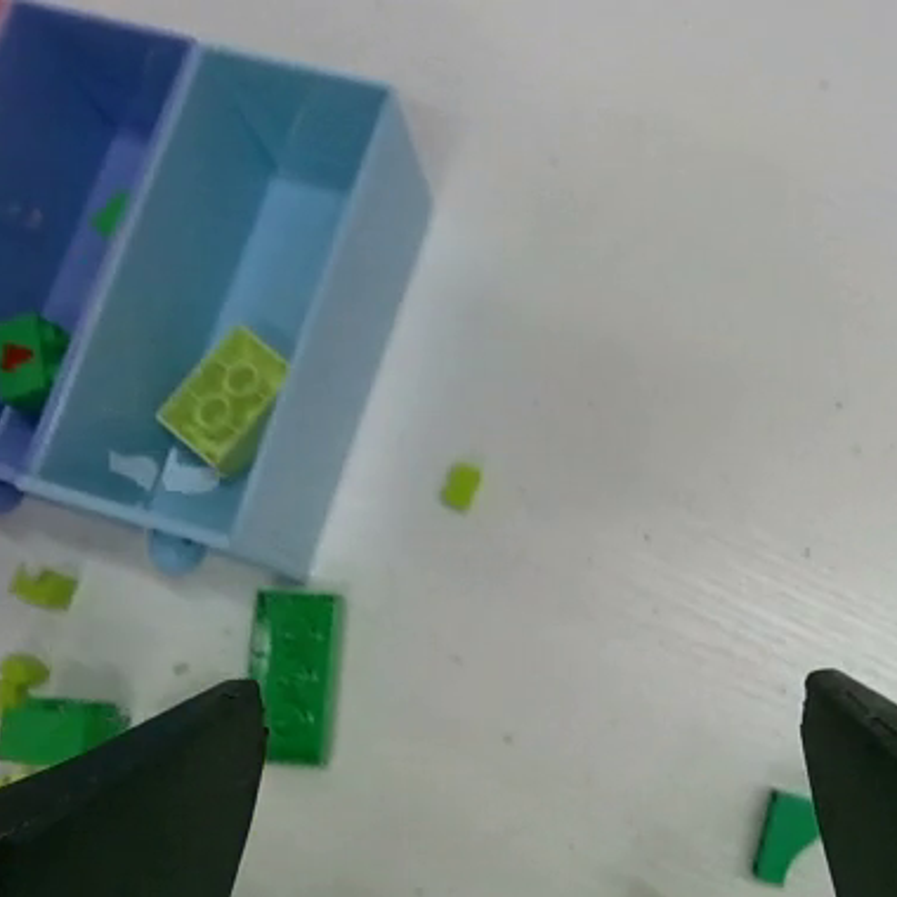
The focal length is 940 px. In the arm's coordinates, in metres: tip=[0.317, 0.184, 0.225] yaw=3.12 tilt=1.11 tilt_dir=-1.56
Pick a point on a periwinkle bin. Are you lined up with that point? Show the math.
Periwinkle bin: pixel (31, 142)
Spot straight below the gripper: (587, 751)
Error right in the picture ≈ -0.206 m
Error up in the picture ≈ 0.229 m
Picture right, in the arm's axes = (cos(yaw), sin(yaw)) = (cos(3.12), sin(3.12)) = (-1.000, 0.022)
Picture up, in the arm's axes = (-sin(yaw), cos(yaw)) = (-0.022, -1.000)
Move = error right × picture right + error up × picture up = -0.206 × (-1.000, 0.022) + 0.229 × (-0.022, -1.000) = (0.201, -0.234) m
Goal = tip + move = (0.317, 0.184) + (0.201, -0.234) = (0.518, -0.050) m
Distance to move = √(0.201² + (-0.234)²) = 0.308 m
Lined up (within 0.02 m)? 0.308 ≥ 0.02, so no
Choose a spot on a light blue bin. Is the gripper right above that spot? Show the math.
Light blue bin: pixel (277, 213)
Spot straight below the gripper: (587, 751)
Error right in the picture ≈ -0.124 m
Error up in the picture ≈ 0.219 m
Picture right, in the arm's axes = (cos(yaw), sin(yaw)) = (cos(3.12), sin(3.12)) = (-1.000, 0.022)
Picture up, in the arm's axes = (-sin(yaw), cos(yaw)) = (-0.022, -1.000)
Move = error right × picture right + error up × picture up = -0.124 × (-1.000, 0.022) + 0.219 × (-0.022, -1.000) = (0.119, -0.222) m
Goal = tip + move = (0.317, 0.184) + (0.119, -0.222) = (0.436, -0.038) m
Distance to move = √(0.119² + (-0.222)²) = 0.252 m
Lined up (within 0.02 m)? 0.252 ≥ 0.02, so no
